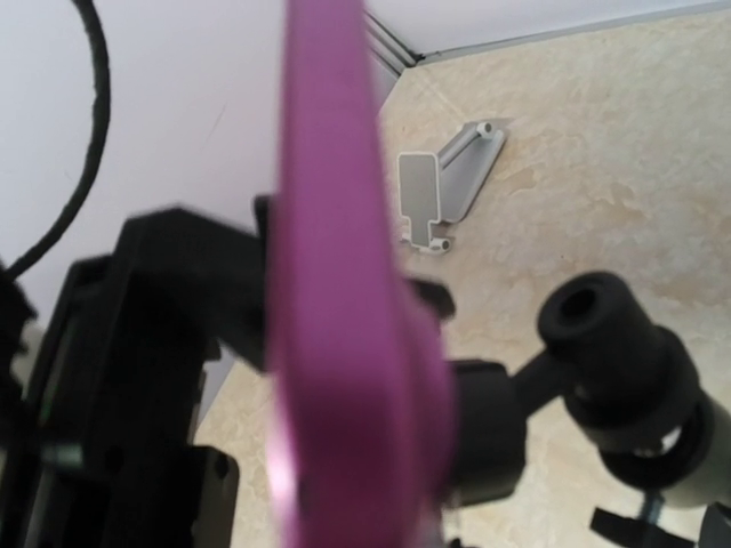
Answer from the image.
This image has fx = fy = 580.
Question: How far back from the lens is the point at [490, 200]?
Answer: 21.5 inches

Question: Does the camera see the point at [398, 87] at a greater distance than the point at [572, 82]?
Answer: yes

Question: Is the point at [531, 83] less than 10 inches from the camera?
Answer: no

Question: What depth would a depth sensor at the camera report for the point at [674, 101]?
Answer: 17.1 inches

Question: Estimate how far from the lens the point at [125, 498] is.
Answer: 5.2 inches

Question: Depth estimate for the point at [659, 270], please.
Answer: 14.8 inches

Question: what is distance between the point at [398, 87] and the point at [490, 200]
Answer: 13.6 inches

